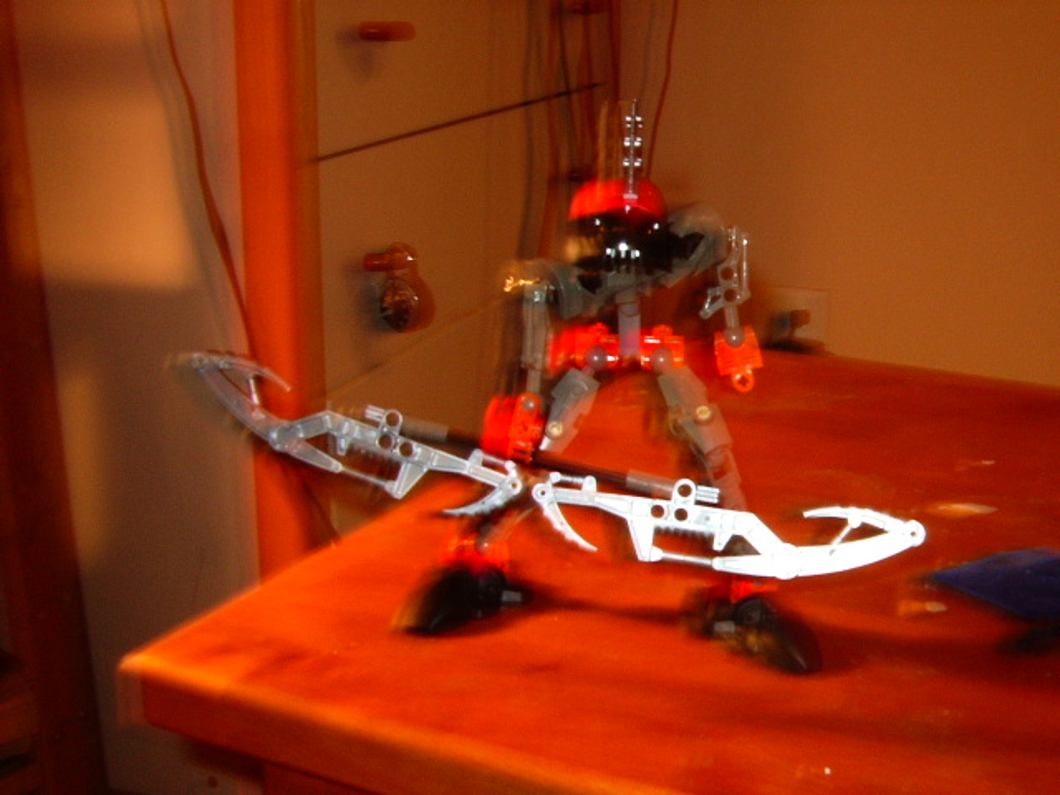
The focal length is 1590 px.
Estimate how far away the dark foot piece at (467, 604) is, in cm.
61.5
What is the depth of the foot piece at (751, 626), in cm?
59.1
